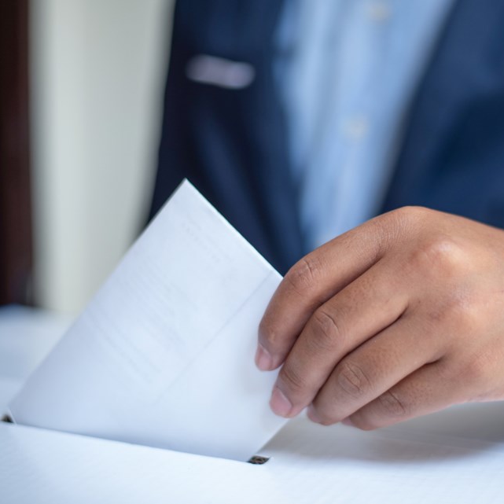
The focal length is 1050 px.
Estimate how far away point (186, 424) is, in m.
0.42
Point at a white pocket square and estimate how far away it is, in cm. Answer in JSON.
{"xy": [219, 71], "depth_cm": 74.0}
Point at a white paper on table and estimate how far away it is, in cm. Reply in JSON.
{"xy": [167, 343], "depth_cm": 41.9}
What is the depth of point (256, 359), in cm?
40.9
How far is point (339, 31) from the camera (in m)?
0.74
